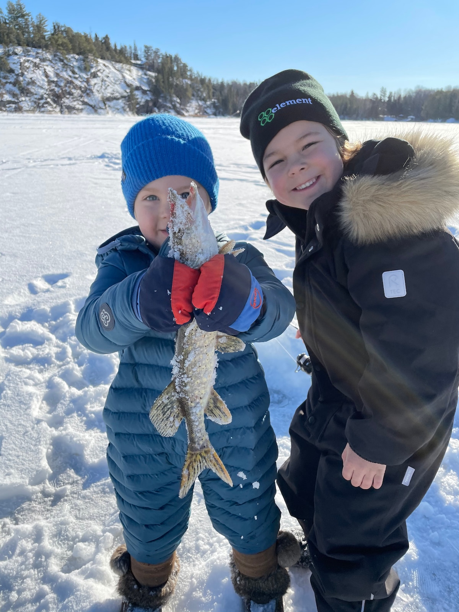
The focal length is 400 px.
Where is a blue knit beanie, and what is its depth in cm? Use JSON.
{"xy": [165, 156], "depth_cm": 72.9}
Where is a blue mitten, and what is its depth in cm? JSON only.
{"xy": [226, 296], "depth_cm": 54.4}
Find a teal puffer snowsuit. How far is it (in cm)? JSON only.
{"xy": [166, 455], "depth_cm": 71.7}
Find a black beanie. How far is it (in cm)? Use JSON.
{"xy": [284, 109], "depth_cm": 75.9}
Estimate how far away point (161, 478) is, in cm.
71.5
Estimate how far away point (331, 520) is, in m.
0.680
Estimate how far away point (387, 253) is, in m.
0.576
